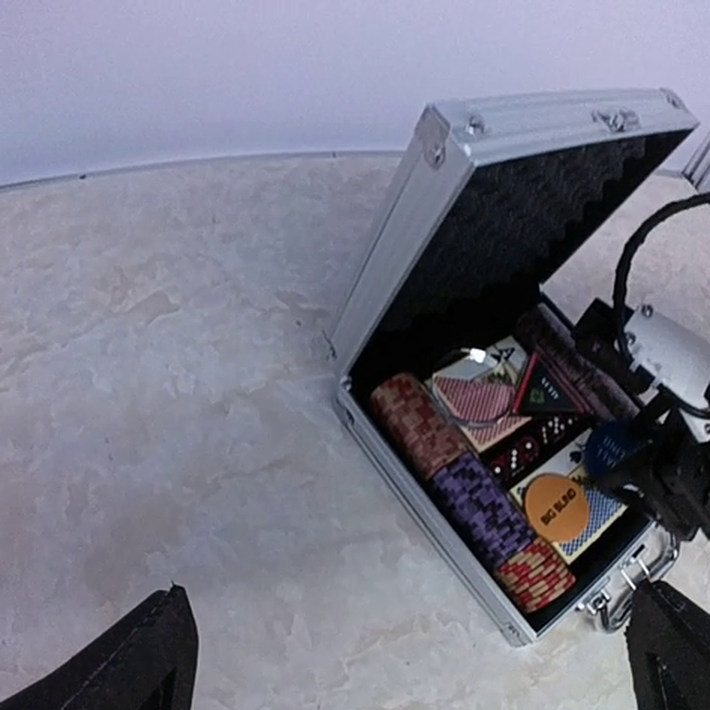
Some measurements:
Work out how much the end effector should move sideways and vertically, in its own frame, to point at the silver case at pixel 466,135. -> 2.2 cm to the right, then 8.1 cm up
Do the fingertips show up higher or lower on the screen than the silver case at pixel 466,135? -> lower
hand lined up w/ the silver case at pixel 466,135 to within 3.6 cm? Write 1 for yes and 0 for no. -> 0
